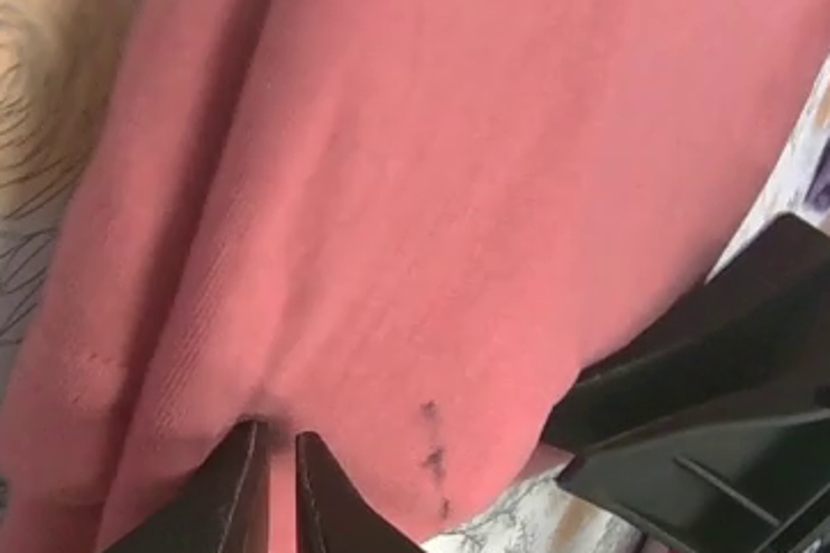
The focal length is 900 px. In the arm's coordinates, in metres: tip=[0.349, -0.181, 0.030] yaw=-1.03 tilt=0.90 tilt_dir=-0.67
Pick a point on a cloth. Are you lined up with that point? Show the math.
Cloth: pixel (450, 14)
Spot straight below the gripper: (264, 442)
Offset right in the picture ≈ 0.047 m
Offset up in the picture ≈ 0.061 m
Picture right, in the arm's axes = (cos(yaw), sin(yaw)) = (cos(-1.03), sin(-1.03)) = (0.515, -0.857)
Picture up, in the arm's axes = (-sin(yaw), cos(yaw)) = (0.857, 0.515)
Move = offset right × picture right + offset up × picture up = 0.047 × (0.515, -0.857) + 0.061 × (0.857, 0.515) = (0.076, -0.009) m
New position = tip + move = (0.349, -0.181) + (0.076, -0.009) = (0.425, -0.190) m
Length of the move = √(0.076² + (-0.009)²) = 0.077 m
Lined up (within 0.02 m)? 0.077 ≥ 0.02, so no
